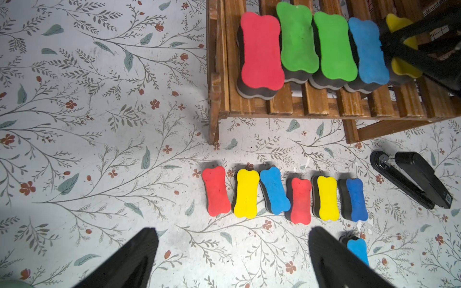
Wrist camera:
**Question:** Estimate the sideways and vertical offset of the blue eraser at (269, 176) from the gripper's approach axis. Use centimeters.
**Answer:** It's 6.7 cm right and 8.2 cm down.

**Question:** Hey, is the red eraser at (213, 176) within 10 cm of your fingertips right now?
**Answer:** no

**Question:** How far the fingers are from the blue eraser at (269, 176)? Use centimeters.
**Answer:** Distance is 19.1 cm.

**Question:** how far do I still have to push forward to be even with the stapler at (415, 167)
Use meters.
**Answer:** That'd be 0.170 m.

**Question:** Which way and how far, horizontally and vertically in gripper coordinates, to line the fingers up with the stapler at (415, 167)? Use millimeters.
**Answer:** Move the gripper 322 mm right and 72 mm down.

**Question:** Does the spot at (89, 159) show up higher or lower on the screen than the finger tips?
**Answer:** The spot at (89, 159) is higher in the photo.

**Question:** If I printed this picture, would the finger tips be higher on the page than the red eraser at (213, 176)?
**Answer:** No.

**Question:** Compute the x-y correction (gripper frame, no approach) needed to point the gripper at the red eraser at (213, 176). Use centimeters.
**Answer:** It's 2.6 cm left and 7.1 cm down.

